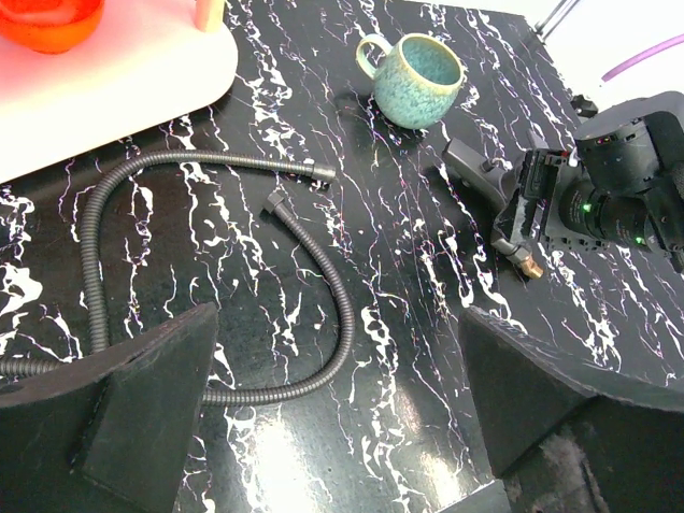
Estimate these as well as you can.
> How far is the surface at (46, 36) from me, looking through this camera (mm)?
It's roughly 366 mm from the lens.
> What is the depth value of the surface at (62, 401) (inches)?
2.6 in or so.
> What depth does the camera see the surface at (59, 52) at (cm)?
Estimated at 40.1 cm.
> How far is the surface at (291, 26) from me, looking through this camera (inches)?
The depth is 23.2 in.
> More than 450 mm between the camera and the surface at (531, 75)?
Yes.
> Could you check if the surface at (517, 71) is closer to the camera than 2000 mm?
Yes.
